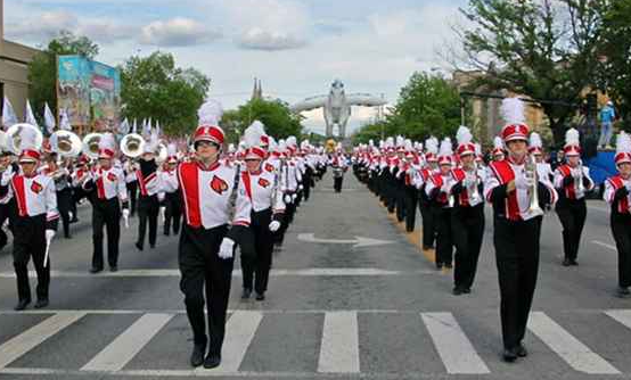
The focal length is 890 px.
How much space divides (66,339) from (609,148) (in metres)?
35.7

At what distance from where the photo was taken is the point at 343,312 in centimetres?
1013

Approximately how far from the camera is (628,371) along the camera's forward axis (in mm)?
7292

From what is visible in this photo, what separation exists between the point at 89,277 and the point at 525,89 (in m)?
50.8

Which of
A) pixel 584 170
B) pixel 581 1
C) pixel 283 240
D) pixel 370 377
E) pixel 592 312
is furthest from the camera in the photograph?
pixel 581 1

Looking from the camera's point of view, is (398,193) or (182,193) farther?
(398,193)

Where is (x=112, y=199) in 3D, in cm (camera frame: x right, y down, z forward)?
(-321, 15, 1399)

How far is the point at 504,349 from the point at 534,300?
10.8 ft

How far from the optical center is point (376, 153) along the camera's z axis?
39969 mm

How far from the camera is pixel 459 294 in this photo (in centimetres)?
1143

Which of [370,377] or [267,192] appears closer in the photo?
[370,377]

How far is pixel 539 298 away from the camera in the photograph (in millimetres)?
11146

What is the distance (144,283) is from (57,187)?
8.04 m

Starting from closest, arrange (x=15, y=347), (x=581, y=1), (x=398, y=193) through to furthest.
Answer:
(x=15, y=347)
(x=398, y=193)
(x=581, y=1)

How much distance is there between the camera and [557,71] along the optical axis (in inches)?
2336

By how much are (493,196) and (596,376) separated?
175 cm

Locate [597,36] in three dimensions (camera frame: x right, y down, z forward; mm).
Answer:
(18029, -9798, 56946)

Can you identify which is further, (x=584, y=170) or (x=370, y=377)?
(x=584, y=170)

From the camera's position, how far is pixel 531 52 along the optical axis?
5935 centimetres

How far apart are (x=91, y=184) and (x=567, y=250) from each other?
7805 mm

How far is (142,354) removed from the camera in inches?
315

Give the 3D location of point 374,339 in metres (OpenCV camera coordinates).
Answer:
(0.57, 1.45, 8.59)

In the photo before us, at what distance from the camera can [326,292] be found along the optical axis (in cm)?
1162
